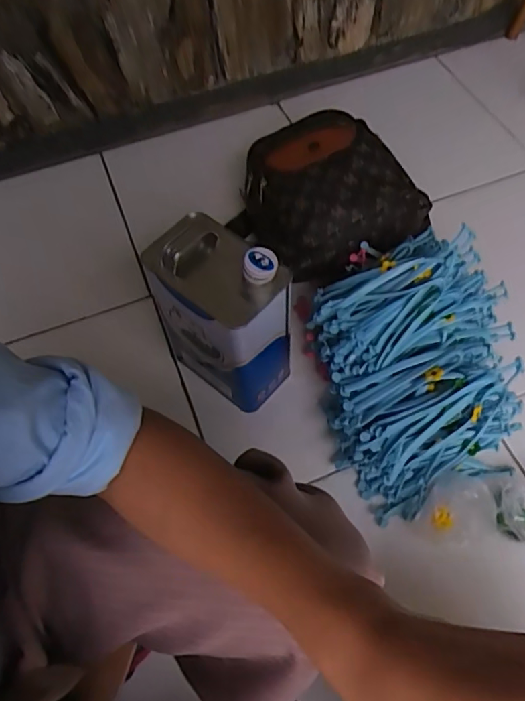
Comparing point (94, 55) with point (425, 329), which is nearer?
point (425, 329)

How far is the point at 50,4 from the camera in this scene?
792 millimetres

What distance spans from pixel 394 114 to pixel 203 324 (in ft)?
2.590

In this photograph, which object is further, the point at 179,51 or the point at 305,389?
the point at 179,51

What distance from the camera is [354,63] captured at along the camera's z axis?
41.09 inches

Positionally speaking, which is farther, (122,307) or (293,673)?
(122,307)

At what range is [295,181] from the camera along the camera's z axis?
779 mm

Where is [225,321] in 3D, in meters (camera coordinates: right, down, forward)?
(-0.042, -0.033, 0.566)

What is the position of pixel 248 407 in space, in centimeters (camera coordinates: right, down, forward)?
(-2.0, 8.3, 73.0)

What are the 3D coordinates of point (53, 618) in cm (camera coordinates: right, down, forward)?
(-16.5, 21.2, 39.9)

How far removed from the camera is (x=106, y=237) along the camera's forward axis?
96.4 centimetres

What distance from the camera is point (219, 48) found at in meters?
0.947

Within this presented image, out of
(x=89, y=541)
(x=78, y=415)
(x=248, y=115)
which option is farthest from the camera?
(x=248, y=115)

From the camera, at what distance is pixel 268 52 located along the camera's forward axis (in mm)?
979

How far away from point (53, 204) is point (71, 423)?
0.820m

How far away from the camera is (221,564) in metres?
0.254

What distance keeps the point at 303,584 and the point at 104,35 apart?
946mm

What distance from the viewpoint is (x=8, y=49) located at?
2.699ft

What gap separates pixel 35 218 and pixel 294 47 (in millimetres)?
600

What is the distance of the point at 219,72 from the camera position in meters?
0.986

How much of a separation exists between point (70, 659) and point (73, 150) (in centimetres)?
86.7

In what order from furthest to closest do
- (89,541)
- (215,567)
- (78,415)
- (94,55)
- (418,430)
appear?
(94,55) > (418,430) > (89,541) > (78,415) > (215,567)
